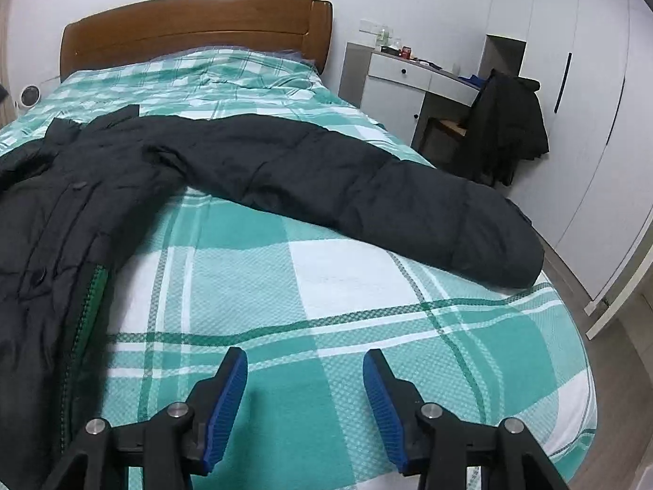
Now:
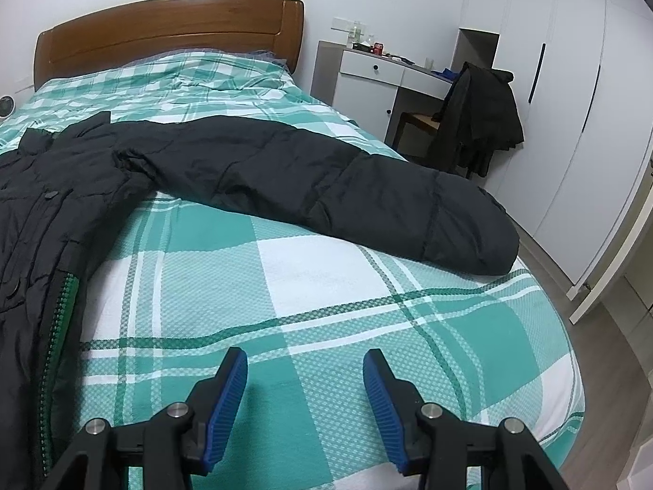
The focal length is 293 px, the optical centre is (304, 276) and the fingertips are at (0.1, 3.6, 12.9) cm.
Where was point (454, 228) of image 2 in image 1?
[481, 238]
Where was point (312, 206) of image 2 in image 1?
[343, 210]
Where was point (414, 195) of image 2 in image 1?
[443, 203]
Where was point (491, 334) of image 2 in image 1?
[513, 347]
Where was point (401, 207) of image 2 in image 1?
[430, 214]
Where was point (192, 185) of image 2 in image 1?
[222, 183]
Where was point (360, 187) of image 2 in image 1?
[390, 192]
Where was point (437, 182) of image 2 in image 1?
[466, 191]
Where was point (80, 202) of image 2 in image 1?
[109, 194]
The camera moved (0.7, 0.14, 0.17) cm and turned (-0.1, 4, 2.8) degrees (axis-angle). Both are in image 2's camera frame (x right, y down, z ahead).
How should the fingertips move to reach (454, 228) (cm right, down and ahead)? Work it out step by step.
Same point in image 1: (481, 238)
Lens distortion: too large to triangulate
Estimated depth ≈ 23.3 cm
Right of the camera ≈ 13.4 cm
Down from the camera ≈ -4.3 cm
From the fingertips = (right, down, depth) - fingertips = (13.4, -4.3, 23.3) - (0.1, 3.6, 12.9) = (13.3, -7.9, 10.4) cm
Between the fingers? no
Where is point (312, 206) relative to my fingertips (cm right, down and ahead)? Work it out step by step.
Same point in image 1: (343, 210)
Lens distortion: small
With the camera's turn undone = (343, 210) rotated by (0.1, -4, -2.8) degrees = (319, 209)
Parallax in x = 319 - 312 = 7 px, too small to triangulate
Estimated depth ≈ 25.2 cm
Right of the camera ≈ 0.8 cm
Down from the camera ≈ -6.2 cm
From the fingertips = (right, down, depth) - fingertips = (0.8, -6.2, 25.2) - (0.1, 3.6, 12.9) = (0.7, -9.8, 12.3) cm
Between the fingers? no
